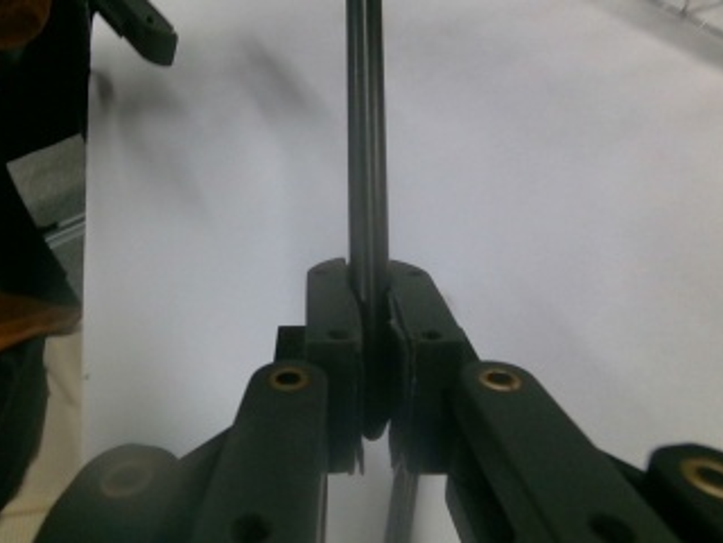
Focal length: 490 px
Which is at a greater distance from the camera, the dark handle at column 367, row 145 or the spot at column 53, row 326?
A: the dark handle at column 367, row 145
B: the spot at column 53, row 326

B

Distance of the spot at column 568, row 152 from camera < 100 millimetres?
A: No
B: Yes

A

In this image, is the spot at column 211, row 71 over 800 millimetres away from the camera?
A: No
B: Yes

A

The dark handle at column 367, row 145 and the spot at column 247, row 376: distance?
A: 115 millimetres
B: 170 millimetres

A

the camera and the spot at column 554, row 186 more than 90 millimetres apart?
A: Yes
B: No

A

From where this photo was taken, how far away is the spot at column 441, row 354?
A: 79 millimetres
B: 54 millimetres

A

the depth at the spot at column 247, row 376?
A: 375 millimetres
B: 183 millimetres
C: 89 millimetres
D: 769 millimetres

B

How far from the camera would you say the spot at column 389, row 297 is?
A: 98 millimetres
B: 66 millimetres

A

